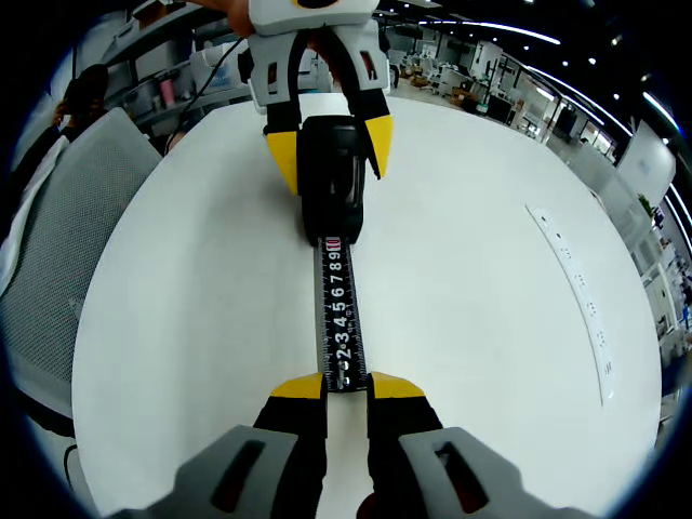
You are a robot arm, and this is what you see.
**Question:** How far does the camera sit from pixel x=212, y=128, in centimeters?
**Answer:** 33.4 cm.

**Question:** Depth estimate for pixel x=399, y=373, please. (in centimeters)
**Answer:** I'd estimate 13.0 cm.

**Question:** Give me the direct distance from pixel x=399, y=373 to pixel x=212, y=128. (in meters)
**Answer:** About 0.501 m apart.

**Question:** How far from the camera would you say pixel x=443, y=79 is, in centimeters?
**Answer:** Estimated at 330.4 cm.

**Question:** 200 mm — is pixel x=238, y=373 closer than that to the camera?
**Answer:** Yes

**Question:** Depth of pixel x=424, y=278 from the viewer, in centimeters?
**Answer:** 17.0 cm from the camera.

